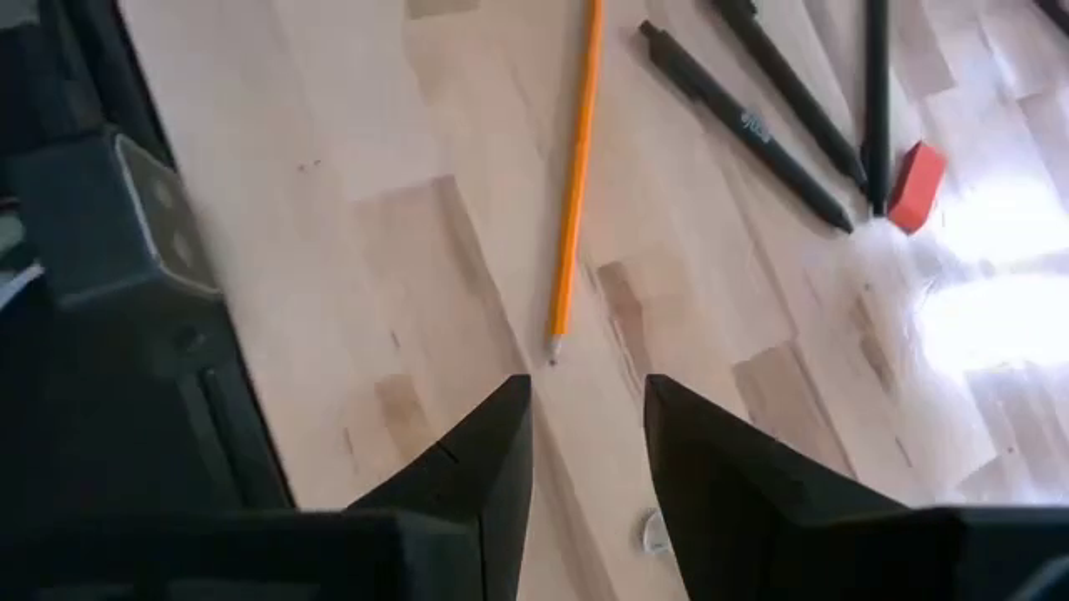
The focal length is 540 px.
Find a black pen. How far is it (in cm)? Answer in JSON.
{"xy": [670, 57], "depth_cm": 25.2}
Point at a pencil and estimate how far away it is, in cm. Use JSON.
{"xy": [573, 209], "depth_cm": 22.8}
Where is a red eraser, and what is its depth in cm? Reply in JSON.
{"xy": [922, 172], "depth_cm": 28.7}
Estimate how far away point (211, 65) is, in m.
0.197
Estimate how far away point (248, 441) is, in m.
0.179
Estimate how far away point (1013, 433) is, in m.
0.292
